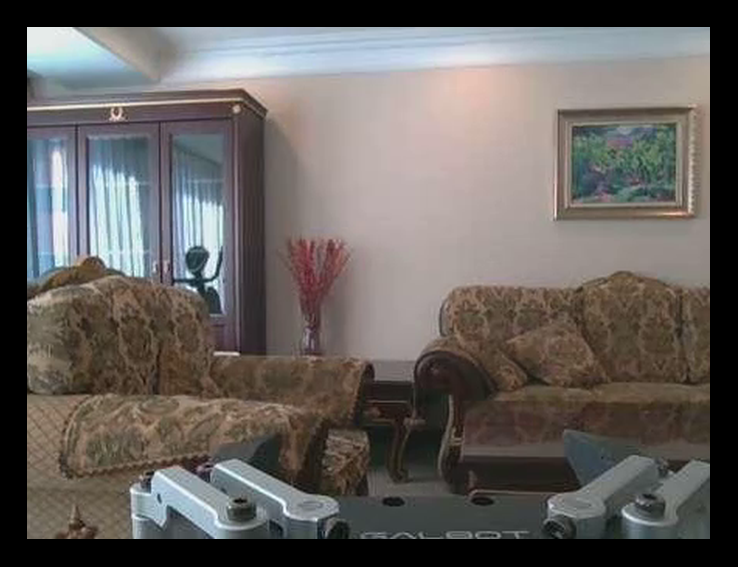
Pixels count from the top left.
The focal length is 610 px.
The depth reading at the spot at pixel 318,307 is 3.66m.
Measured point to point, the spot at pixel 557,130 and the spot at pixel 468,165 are 0.55m apart.
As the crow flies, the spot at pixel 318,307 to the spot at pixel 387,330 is 0.45m.
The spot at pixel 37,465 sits 1.45m from the camera.
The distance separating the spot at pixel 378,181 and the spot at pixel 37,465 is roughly 2.68m.
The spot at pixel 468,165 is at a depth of 3.68m.
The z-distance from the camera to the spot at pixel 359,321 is 3.76m.
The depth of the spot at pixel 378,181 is 3.76m.
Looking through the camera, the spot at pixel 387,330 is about 3.73m away.
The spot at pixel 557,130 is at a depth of 3.58m.
